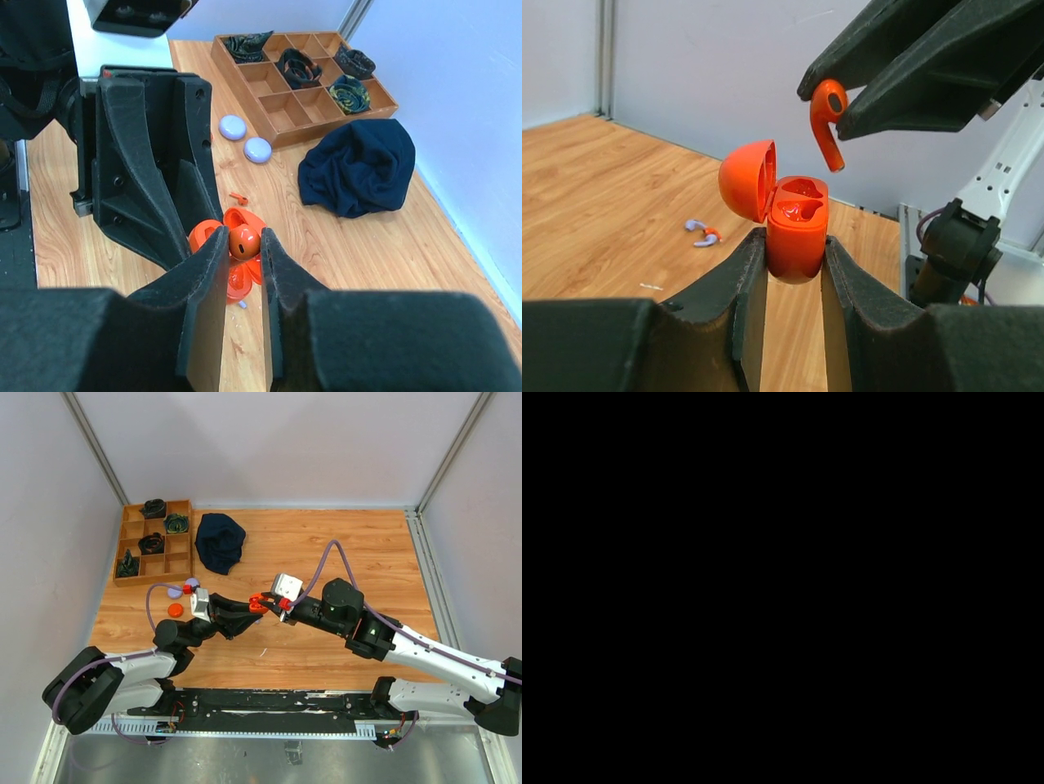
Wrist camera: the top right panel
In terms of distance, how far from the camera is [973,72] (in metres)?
0.138

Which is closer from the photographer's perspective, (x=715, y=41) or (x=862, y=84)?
(x=862, y=84)

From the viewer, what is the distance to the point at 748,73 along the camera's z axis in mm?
785

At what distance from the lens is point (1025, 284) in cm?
63.2

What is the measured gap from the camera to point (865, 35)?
0.125 m

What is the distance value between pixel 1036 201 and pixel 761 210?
2.573 ft

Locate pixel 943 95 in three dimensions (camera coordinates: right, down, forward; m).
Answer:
(0.068, -0.042, 0.153)

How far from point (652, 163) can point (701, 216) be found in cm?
18.9

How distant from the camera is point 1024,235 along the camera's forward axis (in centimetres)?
74.7

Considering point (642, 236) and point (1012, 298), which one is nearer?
point (642, 236)

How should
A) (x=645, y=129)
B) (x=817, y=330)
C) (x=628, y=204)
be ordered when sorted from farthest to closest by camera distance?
(x=645, y=129) → (x=628, y=204) → (x=817, y=330)

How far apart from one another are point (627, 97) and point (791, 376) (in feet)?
2.505

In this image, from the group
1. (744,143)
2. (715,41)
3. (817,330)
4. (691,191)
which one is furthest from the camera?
(744,143)

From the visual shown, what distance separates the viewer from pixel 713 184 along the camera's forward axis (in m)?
0.682

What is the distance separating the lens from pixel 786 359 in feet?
1.266

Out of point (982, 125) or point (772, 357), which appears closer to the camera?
point (772, 357)

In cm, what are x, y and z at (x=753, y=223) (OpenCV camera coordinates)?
(-4.7, 4.5, 59.7)

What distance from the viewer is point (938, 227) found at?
0.451 m

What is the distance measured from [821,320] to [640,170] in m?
0.419

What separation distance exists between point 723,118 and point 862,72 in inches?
28.70

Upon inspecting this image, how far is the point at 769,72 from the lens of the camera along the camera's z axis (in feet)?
2.533

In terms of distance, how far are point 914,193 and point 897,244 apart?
0.604 feet

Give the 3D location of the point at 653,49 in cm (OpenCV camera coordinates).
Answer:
(-28.5, -32.4, 82.2)
